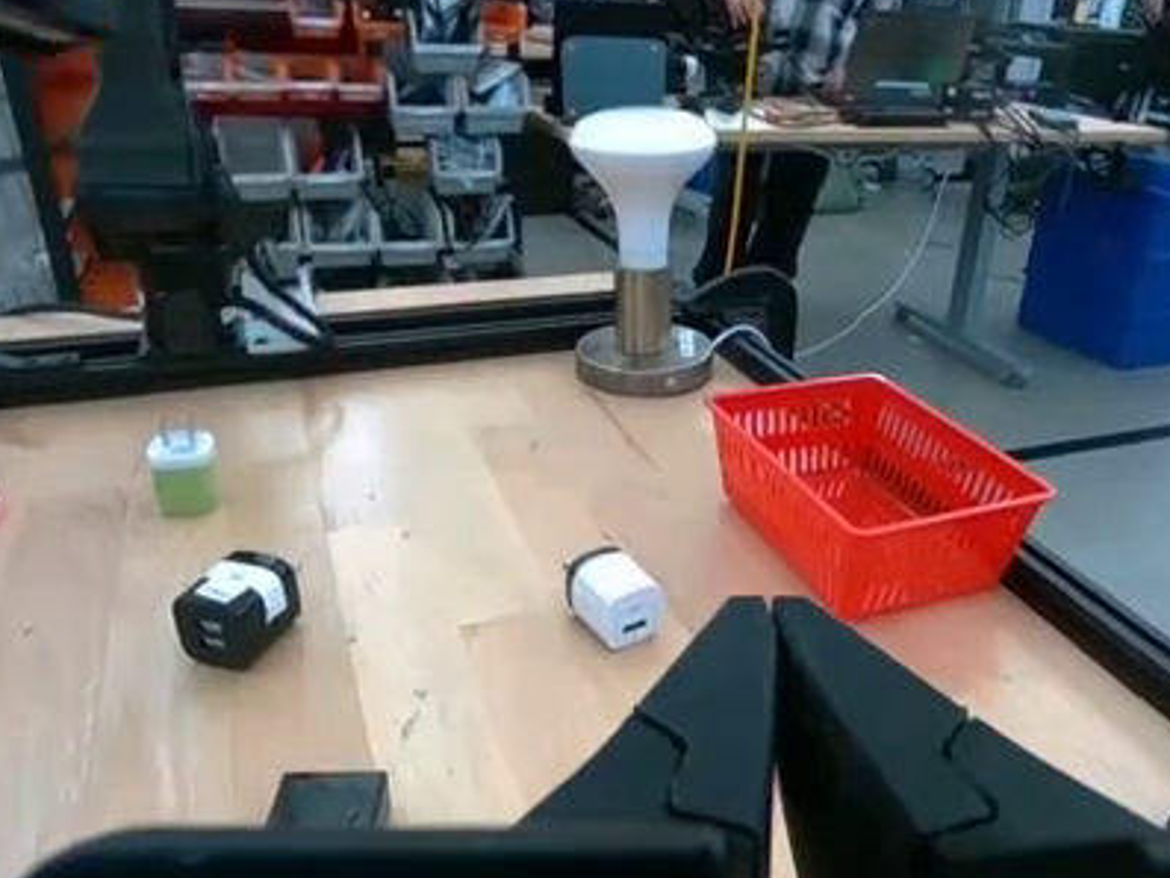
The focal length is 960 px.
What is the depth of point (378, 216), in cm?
215.6
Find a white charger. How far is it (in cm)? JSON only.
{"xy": [614, 596], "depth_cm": 39.7}
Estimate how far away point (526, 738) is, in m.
0.359
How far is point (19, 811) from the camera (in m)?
0.317
